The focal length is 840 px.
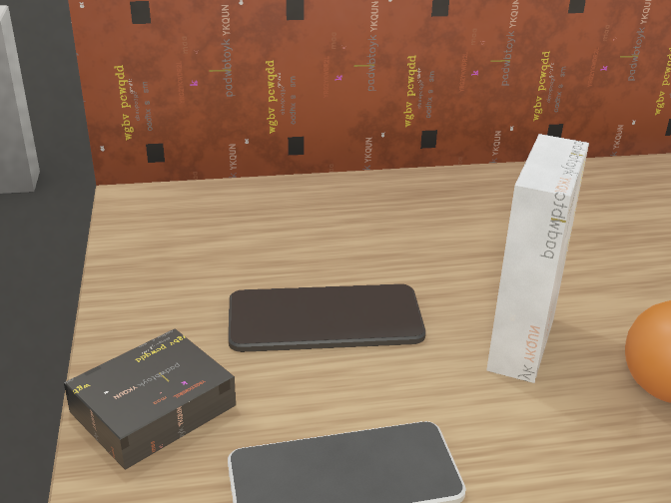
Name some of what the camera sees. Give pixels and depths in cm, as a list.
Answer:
- box (150, 396): 58.1 cm
- phone (349, 468): 55.6 cm

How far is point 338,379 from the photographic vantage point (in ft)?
2.11

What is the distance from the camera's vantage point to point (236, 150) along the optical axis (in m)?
0.98

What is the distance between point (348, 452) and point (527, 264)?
7.11 inches

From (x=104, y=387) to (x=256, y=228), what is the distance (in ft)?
0.92

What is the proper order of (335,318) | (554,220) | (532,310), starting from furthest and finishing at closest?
(335,318) → (532,310) → (554,220)

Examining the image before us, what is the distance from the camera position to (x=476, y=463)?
573 mm

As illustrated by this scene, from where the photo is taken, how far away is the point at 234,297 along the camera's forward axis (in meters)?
0.71

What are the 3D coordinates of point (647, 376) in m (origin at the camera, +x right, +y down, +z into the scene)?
(0.226, 0.091, 0.603)

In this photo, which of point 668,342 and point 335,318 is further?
point 335,318

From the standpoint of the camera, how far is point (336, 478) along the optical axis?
1.801ft

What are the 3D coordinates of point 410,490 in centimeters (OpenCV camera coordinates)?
(4.9, 15.4, 54.1)

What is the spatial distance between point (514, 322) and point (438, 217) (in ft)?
0.82

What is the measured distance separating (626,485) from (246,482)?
253 mm

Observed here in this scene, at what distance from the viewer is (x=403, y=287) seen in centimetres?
73.2

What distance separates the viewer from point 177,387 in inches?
23.17

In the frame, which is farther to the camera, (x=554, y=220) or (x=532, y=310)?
(x=532, y=310)

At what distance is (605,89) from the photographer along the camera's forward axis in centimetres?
102.0
